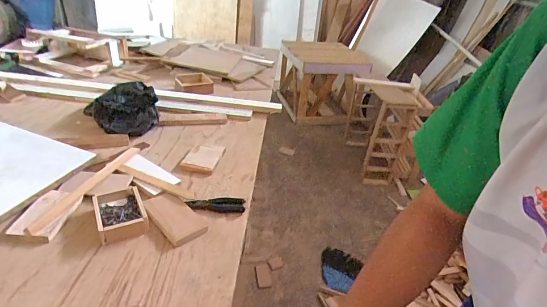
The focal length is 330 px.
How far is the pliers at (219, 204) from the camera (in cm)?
81.5
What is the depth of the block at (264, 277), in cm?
155.6
